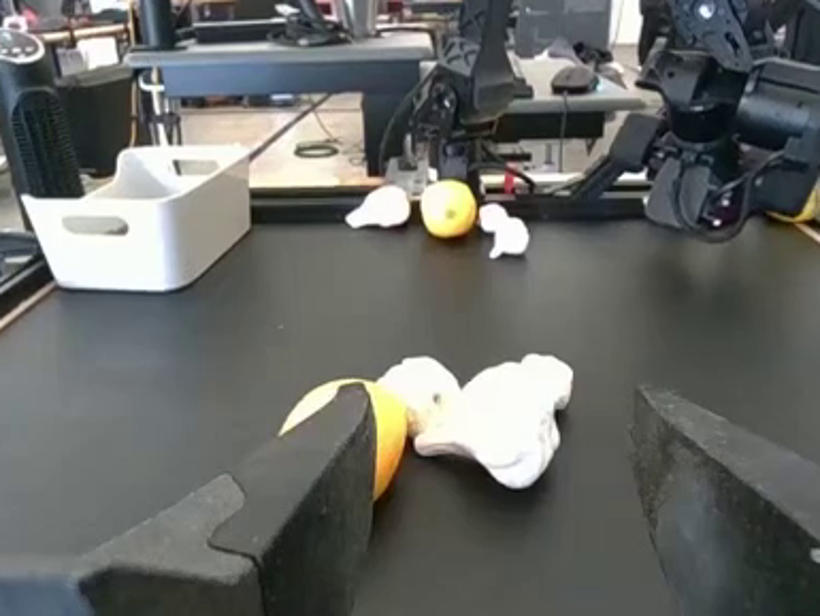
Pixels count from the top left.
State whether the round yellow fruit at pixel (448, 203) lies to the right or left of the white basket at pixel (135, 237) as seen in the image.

right

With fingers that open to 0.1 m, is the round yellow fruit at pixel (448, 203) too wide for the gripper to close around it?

No

